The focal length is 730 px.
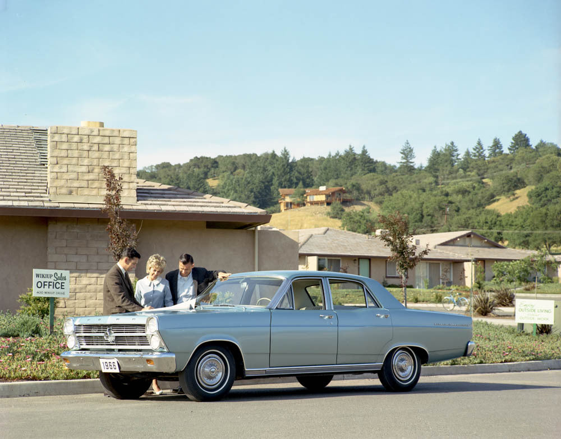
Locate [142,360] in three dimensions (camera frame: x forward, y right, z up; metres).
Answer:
(8.33, -1.57, -1.60)

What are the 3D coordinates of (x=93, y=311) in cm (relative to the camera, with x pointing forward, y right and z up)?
(1800, -459, -225)

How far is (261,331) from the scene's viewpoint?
29.7 ft

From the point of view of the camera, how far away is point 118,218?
16234 millimetres

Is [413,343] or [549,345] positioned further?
[549,345]

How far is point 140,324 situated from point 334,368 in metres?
2.72

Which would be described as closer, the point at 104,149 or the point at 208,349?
the point at 208,349

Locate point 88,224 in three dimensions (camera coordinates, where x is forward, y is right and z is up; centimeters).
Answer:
(1834, -481, -12)

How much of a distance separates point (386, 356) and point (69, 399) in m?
4.30

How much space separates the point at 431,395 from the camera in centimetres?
988

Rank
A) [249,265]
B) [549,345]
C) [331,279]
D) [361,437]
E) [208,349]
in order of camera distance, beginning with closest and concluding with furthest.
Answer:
1. [361,437]
2. [208,349]
3. [331,279]
4. [549,345]
5. [249,265]

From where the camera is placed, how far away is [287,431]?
6984mm

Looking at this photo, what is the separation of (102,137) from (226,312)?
10.7m

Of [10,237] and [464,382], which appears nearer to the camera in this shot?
[464,382]

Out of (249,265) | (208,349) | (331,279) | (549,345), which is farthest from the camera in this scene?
(249,265)

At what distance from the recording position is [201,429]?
7.01 m

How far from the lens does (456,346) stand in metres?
10.8

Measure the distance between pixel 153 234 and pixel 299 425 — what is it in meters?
12.6

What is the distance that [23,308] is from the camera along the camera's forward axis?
1641cm

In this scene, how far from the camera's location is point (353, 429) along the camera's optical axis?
7180mm

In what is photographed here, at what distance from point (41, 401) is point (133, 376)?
1316 millimetres

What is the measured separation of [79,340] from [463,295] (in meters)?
38.0

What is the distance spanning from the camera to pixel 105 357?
8570 millimetres
